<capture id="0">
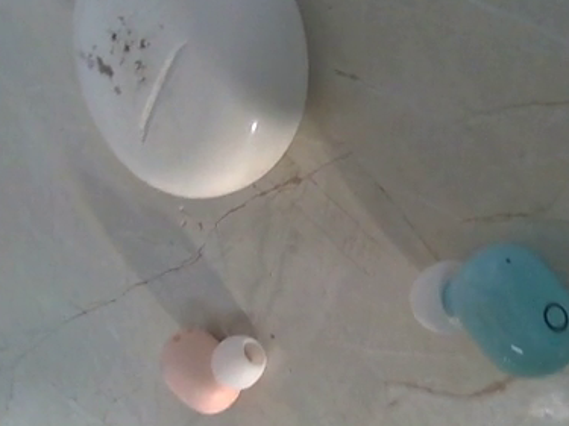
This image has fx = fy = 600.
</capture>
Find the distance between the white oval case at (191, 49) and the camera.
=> 9.8 centimetres.
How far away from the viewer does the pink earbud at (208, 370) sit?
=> 13.7 centimetres.
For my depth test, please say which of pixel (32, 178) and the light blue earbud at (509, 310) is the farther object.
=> Pixel (32, 178).
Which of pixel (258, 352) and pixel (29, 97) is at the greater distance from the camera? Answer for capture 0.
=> Pixel (29, 97).
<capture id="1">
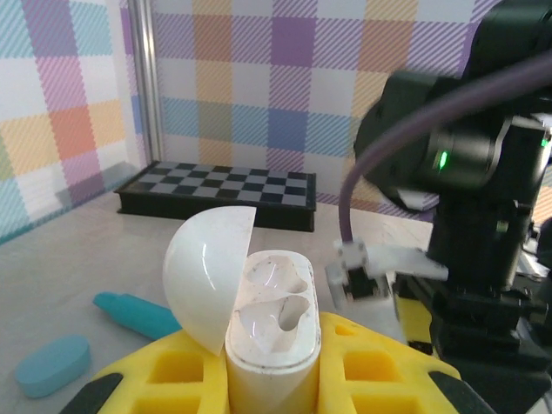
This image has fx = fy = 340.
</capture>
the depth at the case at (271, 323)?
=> 6.8 centimetres.
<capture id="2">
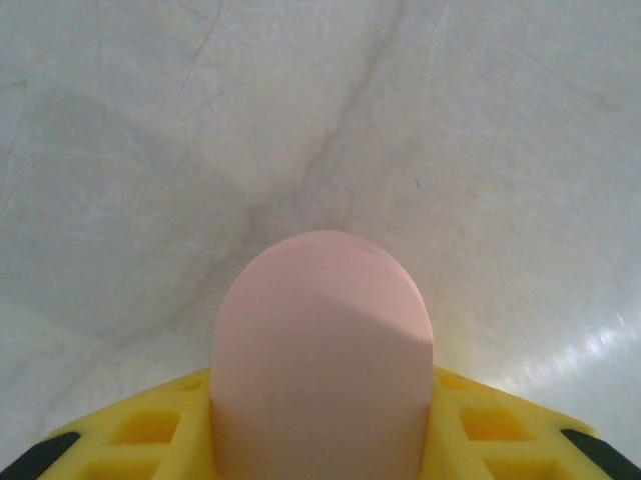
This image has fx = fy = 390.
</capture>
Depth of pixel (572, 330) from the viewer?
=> 9.4 centimetres.
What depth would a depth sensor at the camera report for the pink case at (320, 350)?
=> 7.1 centimetres.
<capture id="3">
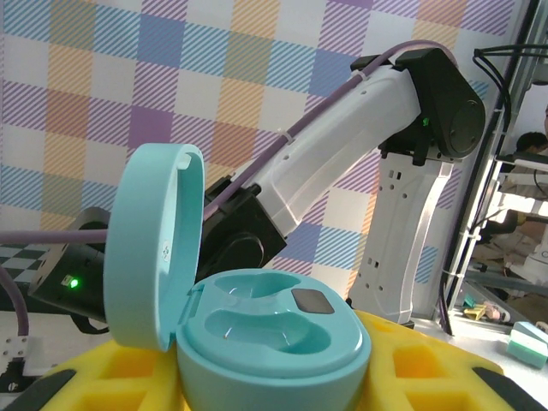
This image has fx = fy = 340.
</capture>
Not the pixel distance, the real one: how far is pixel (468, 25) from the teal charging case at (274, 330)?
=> 78.6 centimetres.
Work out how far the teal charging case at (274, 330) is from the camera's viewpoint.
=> 7.3 centimetres.
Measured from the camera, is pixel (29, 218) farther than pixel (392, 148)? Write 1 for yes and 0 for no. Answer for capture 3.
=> 1
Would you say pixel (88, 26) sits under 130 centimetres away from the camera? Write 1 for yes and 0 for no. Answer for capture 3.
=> 1
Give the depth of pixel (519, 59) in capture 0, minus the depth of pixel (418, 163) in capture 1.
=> -8.6 centimetres.
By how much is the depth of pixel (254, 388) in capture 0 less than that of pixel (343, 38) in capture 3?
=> 51.2 centimetres.
